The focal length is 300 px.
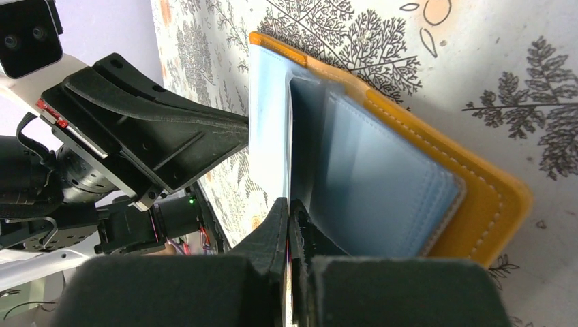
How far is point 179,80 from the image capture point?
0.436 metres

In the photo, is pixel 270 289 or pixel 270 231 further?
pixel 270 231

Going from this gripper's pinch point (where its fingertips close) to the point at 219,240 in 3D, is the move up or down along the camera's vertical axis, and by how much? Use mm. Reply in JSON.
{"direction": "down", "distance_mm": 88}

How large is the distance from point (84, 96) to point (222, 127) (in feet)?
0.284

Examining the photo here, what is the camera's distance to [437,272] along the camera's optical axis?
0.108 ft

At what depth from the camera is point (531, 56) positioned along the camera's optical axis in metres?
0.064

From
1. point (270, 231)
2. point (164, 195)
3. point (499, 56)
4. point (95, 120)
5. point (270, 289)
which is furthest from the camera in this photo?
point (164, 195)

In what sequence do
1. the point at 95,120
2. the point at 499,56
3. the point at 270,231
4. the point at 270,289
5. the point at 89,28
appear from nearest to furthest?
the point at 270,289
the point at 499,56
the point at 270,231
the point at 95,120
the point at 89,28

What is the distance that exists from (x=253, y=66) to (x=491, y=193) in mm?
129

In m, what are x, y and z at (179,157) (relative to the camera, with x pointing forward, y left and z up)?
(0.215, 0.082, 0.007)

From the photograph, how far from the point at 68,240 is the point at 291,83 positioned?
301 millimetres

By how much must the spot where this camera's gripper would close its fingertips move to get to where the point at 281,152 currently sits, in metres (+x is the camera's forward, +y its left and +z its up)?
(0.014, 0.005, 0.026)

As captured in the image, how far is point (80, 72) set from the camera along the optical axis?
187 millimetres

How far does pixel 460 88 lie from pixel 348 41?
0.048 meters

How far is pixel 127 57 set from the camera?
57.1cm

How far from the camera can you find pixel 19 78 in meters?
0.184

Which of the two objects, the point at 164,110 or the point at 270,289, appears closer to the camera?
the point at 270,289

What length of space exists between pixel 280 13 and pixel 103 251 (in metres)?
0.402

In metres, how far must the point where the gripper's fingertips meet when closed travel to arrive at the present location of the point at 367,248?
0.049

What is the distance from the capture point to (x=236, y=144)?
20.2 centimetres

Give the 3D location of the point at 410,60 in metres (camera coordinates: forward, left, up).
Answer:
(0.091, -0.037, 0.033)

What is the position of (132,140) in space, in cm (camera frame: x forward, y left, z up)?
(20.3, 11.0, 1.8)

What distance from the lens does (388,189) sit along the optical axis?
9.5 centimetres

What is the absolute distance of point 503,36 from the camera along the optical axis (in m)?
0.068

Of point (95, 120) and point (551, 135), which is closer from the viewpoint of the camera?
point (551, 135)

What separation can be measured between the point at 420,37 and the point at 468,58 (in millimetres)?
16

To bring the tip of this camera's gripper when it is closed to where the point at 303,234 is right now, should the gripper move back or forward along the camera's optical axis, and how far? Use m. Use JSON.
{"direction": "back", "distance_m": 0.056}
